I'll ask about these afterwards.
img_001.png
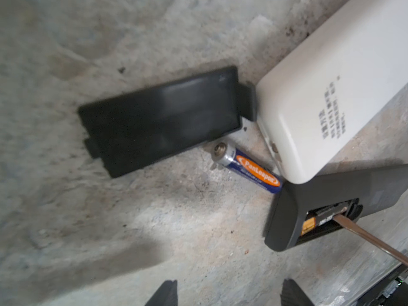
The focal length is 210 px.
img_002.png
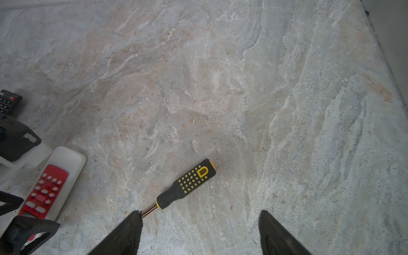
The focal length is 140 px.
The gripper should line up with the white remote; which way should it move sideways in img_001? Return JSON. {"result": "right"}
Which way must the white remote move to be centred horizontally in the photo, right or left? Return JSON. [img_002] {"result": "right"}
